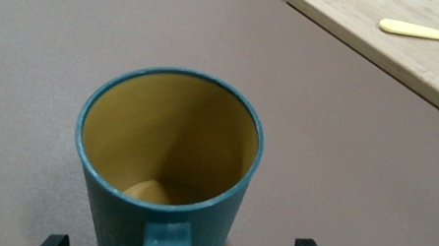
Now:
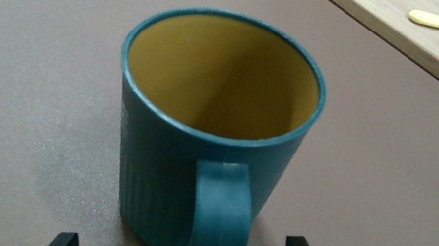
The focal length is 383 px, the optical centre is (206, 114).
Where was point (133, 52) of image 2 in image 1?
[88, 122]
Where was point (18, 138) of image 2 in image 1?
[3, 187]
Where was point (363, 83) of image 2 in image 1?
[333, 99]
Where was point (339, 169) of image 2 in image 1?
[306, 191]
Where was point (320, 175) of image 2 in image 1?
[288, 199]
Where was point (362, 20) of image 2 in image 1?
[334, 32]
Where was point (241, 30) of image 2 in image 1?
[192, 83]
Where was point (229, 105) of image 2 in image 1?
[193, 146]
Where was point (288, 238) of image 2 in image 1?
on the gripper
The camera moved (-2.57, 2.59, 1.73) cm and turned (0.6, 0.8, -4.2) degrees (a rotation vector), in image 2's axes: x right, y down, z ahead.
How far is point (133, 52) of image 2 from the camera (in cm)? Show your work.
Match in image 1: (88, 122)
Lens distortion: small
With the camera's turn undone = (88, 122) rotated by (-0.6, -0.8, 4.2) degrees = (82, 117)
Disparity in y = 117 - 52 = 65 px
Pixels from centre = 117 - 114 = 3 px
Depth = (focal length * move down - pixels from centre * move ahead) / disparity = (383 * 2.59 - 3 * 1.73) / 65 = (991.97 - 5.19) / 65 = 986.78 / 65 = 15.2 cm
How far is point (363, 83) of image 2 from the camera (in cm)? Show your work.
Match in image 1: (333, 99)
Lens distortion: small
With the camera's turn undone = (333, 99) rotated by (-0.6, -0.8, 4.2) degrees = (328, 112)
Disparity in x = 328 - 363 = -35 px
Pixels from centre = 328 - 206 = 122 px
Depth = (focal length * move right - pixels from centre * move ahead) / disparity = (383 * (-2.57) - 122 * 1.73) / (-35) = (-984.31 - 211.06) / (-35) = -1195.37 / (-35) = 34.2 cm
